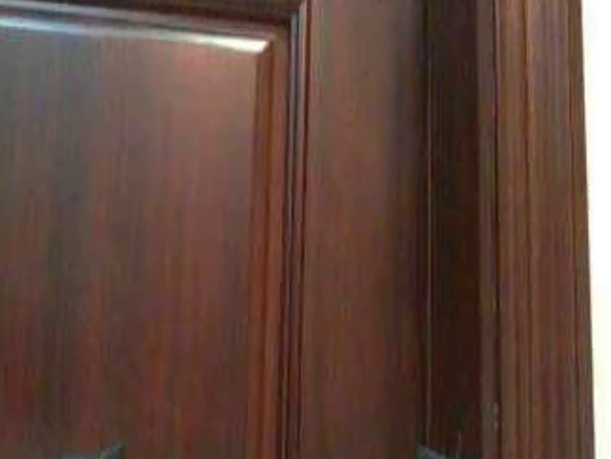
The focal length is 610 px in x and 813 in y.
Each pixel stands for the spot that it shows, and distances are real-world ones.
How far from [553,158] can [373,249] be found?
159mm

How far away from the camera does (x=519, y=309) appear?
0.462 metres

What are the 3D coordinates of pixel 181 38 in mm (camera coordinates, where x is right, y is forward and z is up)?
(-113, 552, 130)

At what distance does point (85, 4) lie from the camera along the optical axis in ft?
1.756

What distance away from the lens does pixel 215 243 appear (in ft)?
1.756

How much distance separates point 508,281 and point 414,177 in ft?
0.456

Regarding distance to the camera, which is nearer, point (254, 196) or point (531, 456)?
point (531, 456)

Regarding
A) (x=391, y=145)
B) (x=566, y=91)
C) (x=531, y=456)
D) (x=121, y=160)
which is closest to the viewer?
(x=531, y=456)

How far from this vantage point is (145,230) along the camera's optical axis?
523 mm

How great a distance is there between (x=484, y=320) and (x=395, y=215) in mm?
128

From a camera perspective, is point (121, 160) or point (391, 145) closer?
point (121, 160)

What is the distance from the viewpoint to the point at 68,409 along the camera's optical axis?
1.612 feet

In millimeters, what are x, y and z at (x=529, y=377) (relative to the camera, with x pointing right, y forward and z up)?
(161, 456, -80)

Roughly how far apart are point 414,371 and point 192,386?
197 mm

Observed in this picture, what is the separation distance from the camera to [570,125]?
48.3 cm

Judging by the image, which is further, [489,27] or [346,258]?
[346,258]

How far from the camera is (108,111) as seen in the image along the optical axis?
529 millimetres

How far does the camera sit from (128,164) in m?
0.527

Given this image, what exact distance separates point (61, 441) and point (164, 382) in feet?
0.304

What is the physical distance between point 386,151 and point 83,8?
291 millimetres

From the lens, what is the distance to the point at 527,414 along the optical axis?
451mm

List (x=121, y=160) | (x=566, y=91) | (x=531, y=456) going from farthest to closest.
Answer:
(x=121, y=160)
(x=566, y=91)
(x=531, y=456)

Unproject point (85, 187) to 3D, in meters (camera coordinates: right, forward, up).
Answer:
(-0.191, 0.516, 0.028)
